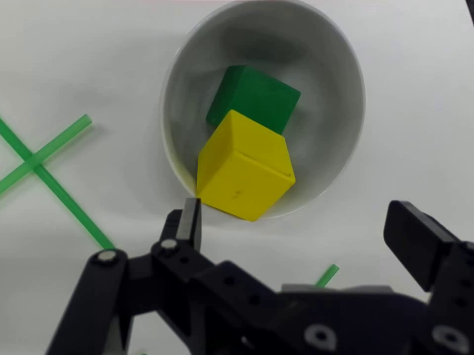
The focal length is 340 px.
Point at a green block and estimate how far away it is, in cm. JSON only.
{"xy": [266, 99], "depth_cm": 25.3}
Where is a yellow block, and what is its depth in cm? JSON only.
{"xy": [244, 169], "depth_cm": 20.9}
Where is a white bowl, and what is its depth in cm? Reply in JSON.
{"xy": [333, 74], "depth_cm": 26.1}
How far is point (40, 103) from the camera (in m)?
0.27
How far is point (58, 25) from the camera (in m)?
0.26
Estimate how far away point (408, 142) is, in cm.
37.5
